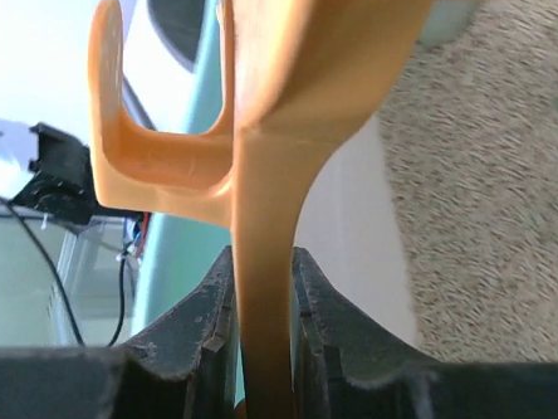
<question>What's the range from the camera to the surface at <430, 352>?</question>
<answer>9.1 in</answer>
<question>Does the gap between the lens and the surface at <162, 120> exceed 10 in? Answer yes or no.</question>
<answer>yes</answer>
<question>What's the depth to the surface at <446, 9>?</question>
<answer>8.9 in</answer>
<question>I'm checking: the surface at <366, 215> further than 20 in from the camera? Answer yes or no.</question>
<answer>no</answer>
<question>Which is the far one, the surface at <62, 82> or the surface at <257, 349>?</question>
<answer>the surface at <62, 82></answer>
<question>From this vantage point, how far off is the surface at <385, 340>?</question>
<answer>3.3 in</answer>
